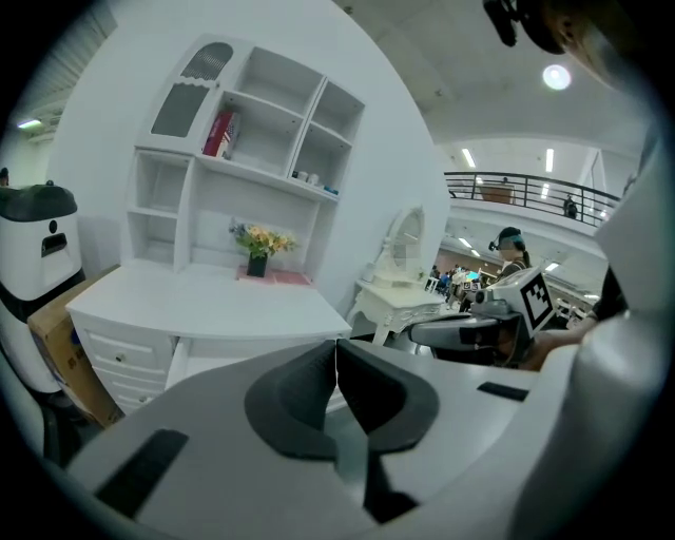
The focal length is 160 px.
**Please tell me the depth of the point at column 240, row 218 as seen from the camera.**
Estimated at 81.3 cm.

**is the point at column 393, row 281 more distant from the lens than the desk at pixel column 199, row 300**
Yes

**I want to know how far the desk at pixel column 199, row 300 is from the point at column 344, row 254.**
Straight line: 97.8 cm.

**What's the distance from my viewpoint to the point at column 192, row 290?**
Depth: 49.0 cm.

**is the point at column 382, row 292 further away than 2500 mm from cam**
No

